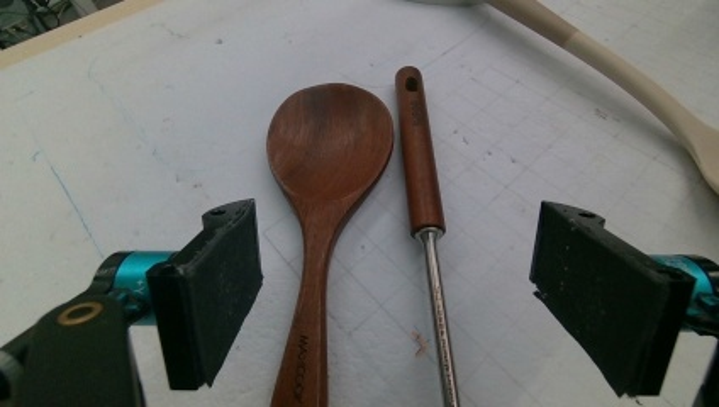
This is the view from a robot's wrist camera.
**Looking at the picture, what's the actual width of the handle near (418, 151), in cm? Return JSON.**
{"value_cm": 1.6}

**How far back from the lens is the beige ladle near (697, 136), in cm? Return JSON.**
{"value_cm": 20.6}

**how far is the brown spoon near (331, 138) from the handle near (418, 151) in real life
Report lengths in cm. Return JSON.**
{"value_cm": 5.6}

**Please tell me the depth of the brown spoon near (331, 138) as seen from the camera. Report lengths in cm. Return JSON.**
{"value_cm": 22.6}

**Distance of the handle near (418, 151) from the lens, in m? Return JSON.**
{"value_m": 0.200}

